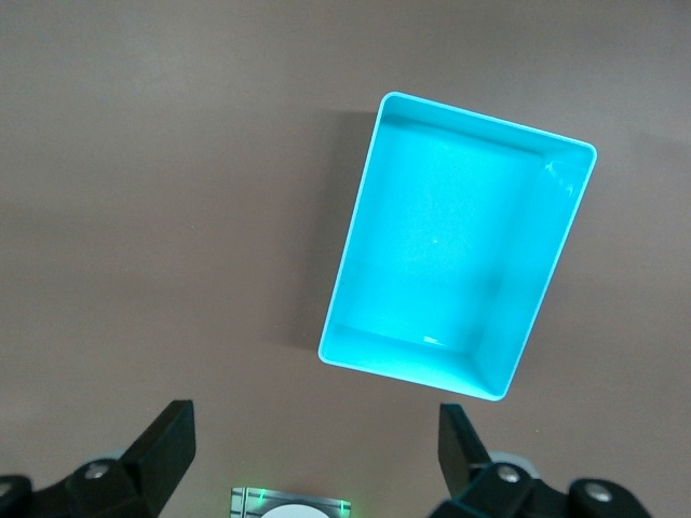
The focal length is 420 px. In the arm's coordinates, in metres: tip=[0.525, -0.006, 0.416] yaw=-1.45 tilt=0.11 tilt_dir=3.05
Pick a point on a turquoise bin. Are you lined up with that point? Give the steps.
Turquoise bin: pixel (469, 196)
Spot straight below the gripper: (343, 237)
Offset right in the picture ≈ 0.167 m
Offset up in the picture ≈ 0.053 m
Picture right, in the arm's axes = (cos(yaw), sin(yaw)) = (cos(-1.45), sin(-1.45)) = (0.121, -0.993)
Picture up, in the arm's axes = (-sin(yaw), cos(yaw)) = (0.993, 0.121)
Move = offset right * picture right + offset up * picture up = 0.167 * (0.121, -0.993) + 0.053 * (0.993, 0.121) = (0.073, -0.159) m
New position = tip + move = (0.525, -0.006) + (0.073, -0.159) = (0.598, -0.165) m
Length of the move = sqrt(0.073^2 + (-0.159)^2) = 0.175 m
Lined up (within 0.02 m)? 0.175 >= 0.02, so no
